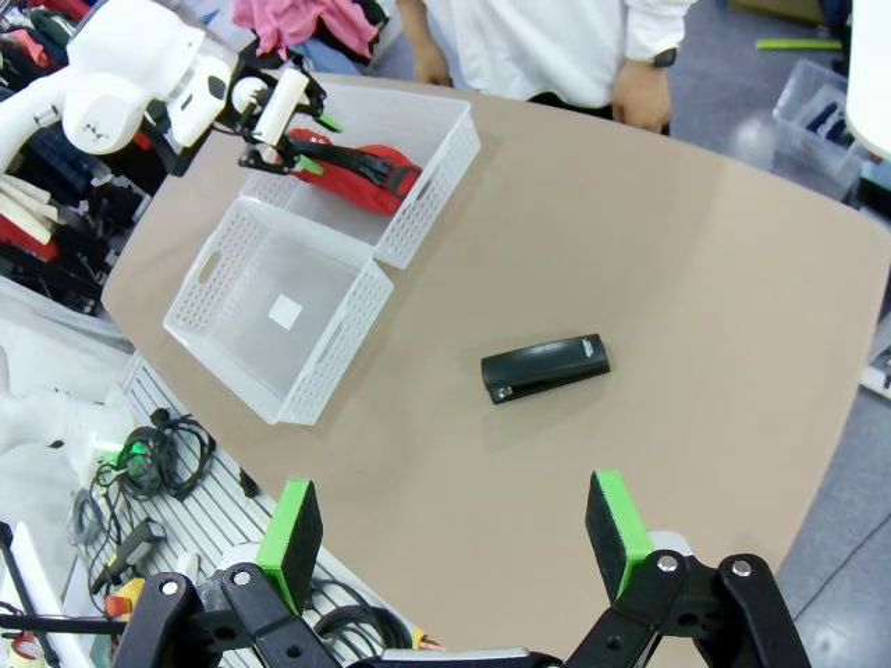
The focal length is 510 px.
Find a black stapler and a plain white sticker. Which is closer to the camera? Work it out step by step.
Black stapler: at (515, 375), depth ≈ 45.6 cm
Plain white sticker: at (286, 309), depth ≈ 65.1 cm
Depths: 45.6 < 65.1
Answer: black stapler
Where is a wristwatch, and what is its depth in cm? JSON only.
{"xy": [663, 59], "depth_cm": 54.6}
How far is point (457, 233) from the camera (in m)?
0.58
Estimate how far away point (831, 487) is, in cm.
101.7
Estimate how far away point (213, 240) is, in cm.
65.8
